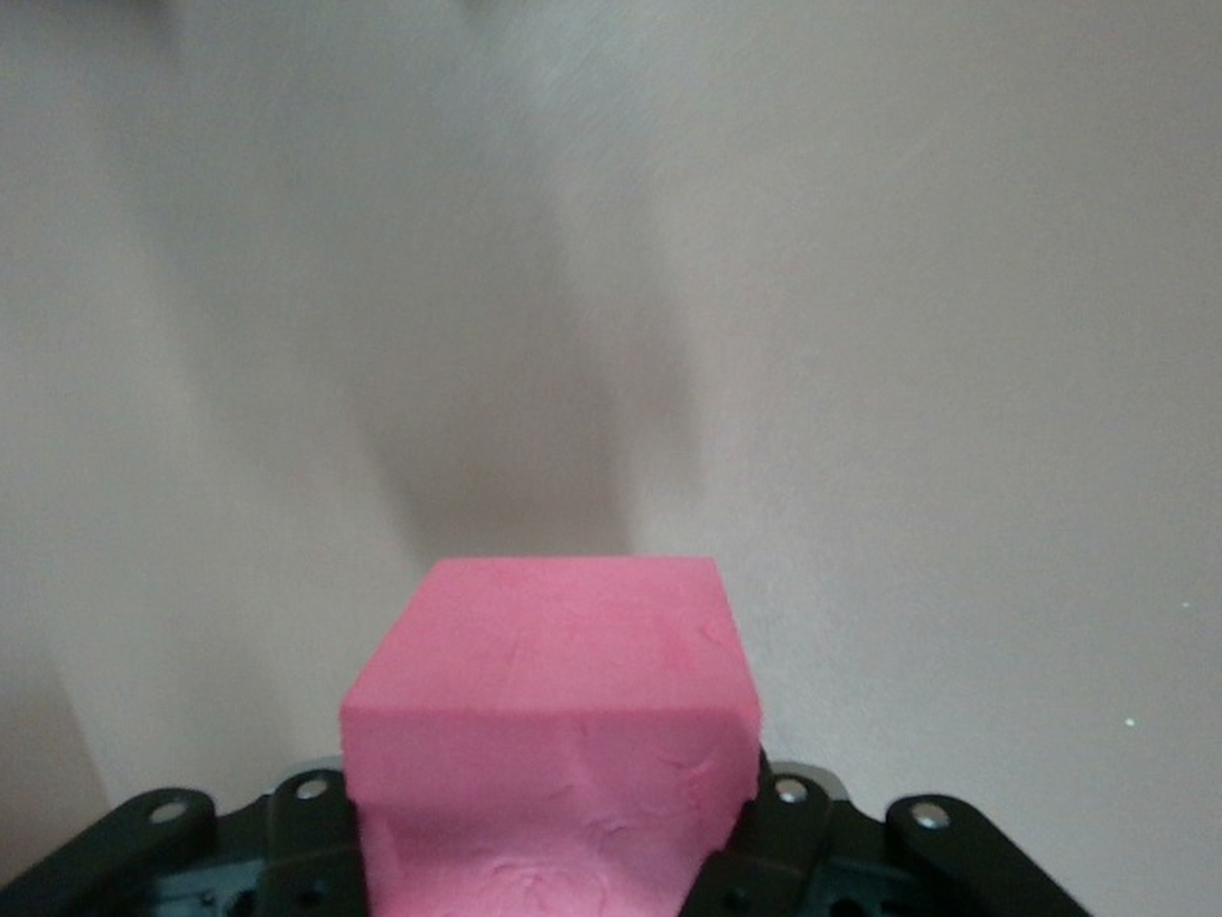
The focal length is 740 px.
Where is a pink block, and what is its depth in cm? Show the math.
Pixel: (548, 725)
Edge pixels: (342, 737), (758, 737)
Span in pixels = 758 - 342 = 416 px
Real span ≈ 6.0 cm
Distance = focal length * real span / span in pixels = 740 * 6.0 / 416 = 10.7 cm
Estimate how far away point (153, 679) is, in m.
0.235
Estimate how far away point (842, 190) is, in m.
0.215
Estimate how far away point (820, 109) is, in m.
0.211
